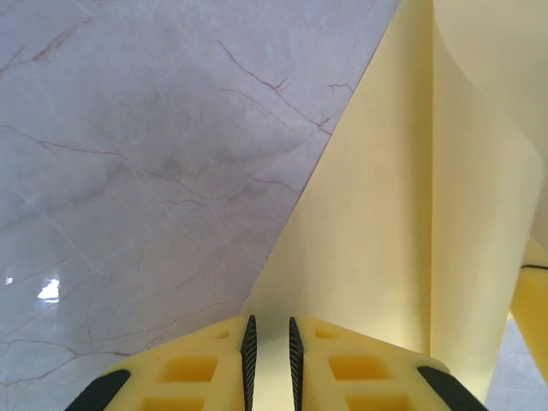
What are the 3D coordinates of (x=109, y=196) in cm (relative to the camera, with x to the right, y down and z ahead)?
(-3.6, -0.2, 7.5)

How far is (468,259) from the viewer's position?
111mm

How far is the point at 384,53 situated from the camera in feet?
0.282

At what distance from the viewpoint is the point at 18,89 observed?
65mm

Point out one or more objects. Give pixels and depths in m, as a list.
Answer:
- worktop (128, 171): 0.075 m

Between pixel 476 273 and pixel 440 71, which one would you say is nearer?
pixel 440 71

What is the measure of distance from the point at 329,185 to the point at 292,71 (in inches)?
1.19

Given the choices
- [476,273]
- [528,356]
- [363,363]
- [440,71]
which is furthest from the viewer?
[528,356]

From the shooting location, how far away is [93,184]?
0.241ft

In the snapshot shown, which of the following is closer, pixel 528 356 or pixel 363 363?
pixel 363 363

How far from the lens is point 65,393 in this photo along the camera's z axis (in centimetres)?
8.3

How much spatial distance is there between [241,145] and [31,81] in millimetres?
44

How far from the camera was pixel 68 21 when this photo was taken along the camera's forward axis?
0.065 meters

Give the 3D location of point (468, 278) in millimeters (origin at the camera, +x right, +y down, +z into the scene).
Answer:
(67, 24, 112)

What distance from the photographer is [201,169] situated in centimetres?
7.9

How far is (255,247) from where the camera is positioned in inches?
3.47

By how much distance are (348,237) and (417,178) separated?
1.06 inches

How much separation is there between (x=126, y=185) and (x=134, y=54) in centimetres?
2.8
